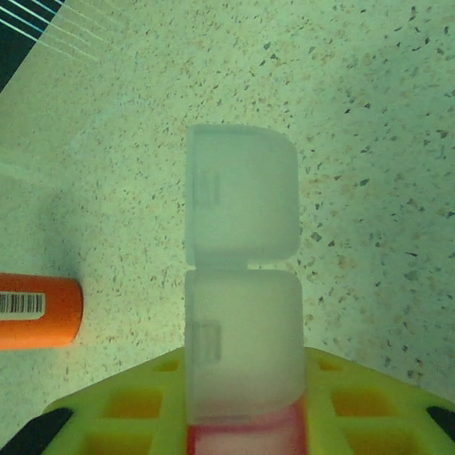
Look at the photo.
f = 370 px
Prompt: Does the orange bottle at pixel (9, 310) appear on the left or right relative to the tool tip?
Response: Left.

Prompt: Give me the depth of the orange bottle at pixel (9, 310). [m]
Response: 0.232 m.

